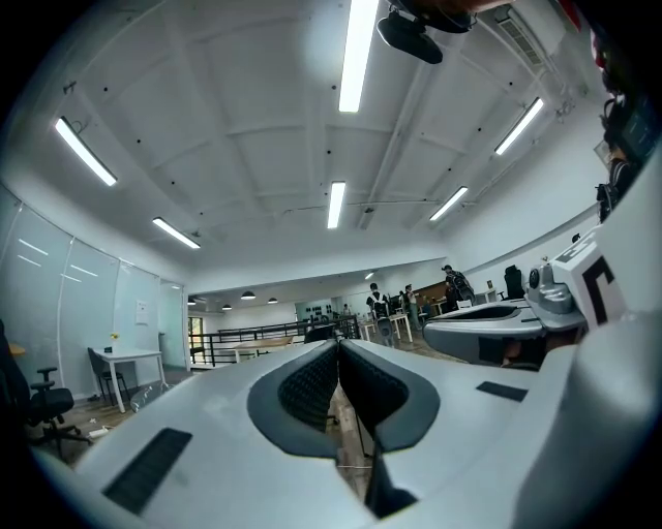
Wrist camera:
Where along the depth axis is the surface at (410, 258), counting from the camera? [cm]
434.6 cm.
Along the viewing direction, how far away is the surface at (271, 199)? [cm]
315.8 cm.
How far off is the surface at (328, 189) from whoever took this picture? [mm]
3107 mm.
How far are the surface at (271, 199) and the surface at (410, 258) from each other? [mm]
4016 mm.
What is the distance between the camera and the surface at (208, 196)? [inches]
100.4 in.
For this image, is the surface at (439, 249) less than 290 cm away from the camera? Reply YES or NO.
NO.
